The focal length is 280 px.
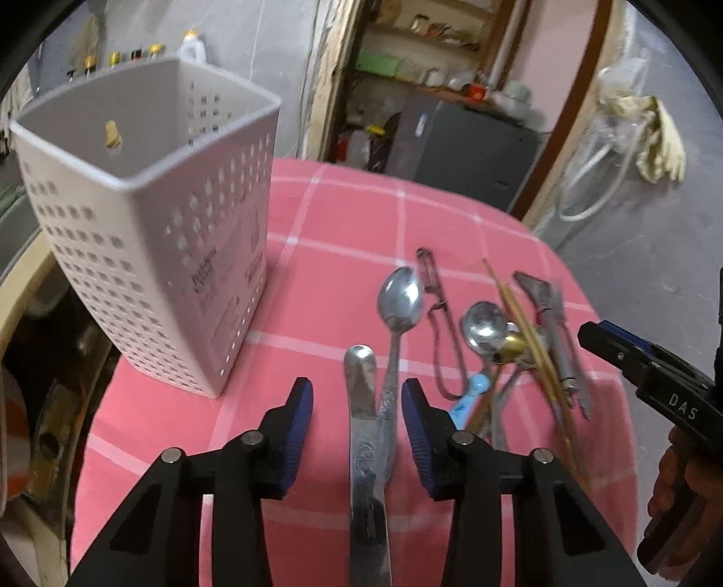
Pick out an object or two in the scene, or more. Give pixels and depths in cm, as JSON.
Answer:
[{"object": "butter knife", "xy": [363, 406], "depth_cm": 15.9}, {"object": "pink checked tablecloth", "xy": [326, 253], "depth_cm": 24.0}, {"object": "steel spoon", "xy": [400, 302], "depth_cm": 20.2}, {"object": "white perforated utensil holder", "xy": [149, 253], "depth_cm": 6.1}]

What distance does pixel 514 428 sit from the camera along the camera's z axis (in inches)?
6.39

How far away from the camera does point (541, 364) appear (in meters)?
0.19

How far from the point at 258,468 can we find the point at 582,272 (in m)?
0.93

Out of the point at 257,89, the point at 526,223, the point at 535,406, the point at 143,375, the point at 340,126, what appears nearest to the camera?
the point at 257,89

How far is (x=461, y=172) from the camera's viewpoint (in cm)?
96.2

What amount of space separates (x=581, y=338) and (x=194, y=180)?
0.23 metres

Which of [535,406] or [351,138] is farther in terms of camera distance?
[351,138]

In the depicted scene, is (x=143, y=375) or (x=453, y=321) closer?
(x=143, y=375)

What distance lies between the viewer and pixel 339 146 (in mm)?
1333

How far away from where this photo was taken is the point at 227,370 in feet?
0.50

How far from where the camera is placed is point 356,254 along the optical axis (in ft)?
0.81

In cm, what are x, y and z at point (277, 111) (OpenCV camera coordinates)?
(-4.0, -10.4, 11.0)

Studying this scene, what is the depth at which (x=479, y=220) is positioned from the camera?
314 millimetres

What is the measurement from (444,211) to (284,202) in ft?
0.61

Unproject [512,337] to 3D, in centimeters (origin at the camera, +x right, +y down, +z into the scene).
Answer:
(13.1, 2.0, 20.8)

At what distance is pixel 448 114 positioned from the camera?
0.77 metres

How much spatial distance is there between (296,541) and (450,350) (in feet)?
0.54
